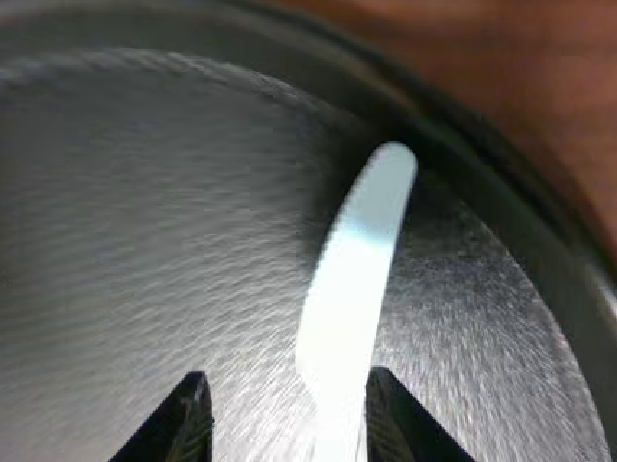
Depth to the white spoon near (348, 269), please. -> Close to 5in.
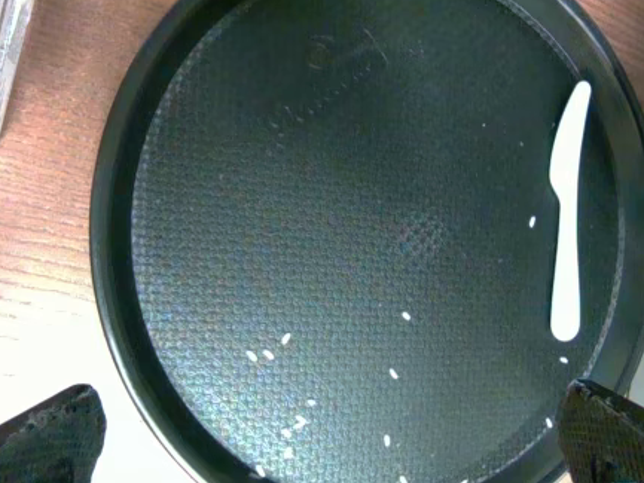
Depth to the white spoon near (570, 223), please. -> Close to 13in.
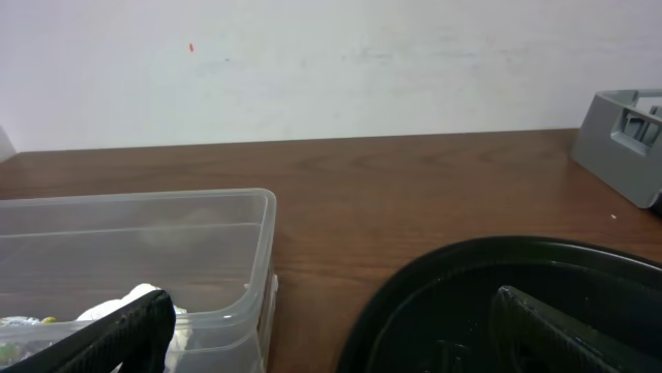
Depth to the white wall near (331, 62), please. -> Close to 22in.
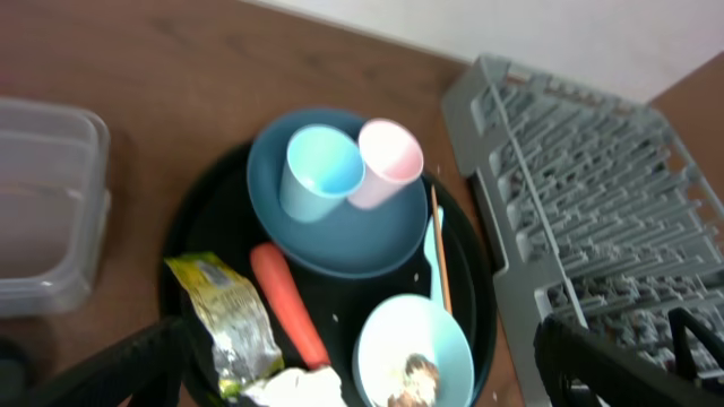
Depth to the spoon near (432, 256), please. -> Close to 17in.
